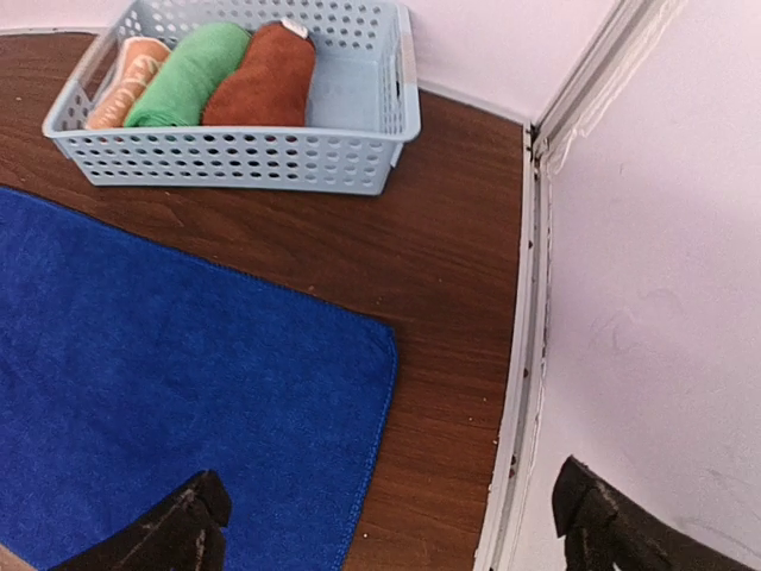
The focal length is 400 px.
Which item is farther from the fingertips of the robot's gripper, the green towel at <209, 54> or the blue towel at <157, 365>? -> The green towel.
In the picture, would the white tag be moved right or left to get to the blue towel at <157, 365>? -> Left.
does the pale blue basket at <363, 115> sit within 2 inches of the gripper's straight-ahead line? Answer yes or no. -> No.
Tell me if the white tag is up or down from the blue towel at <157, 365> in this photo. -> Up.
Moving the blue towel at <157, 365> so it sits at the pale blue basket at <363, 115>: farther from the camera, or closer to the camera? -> Farther.
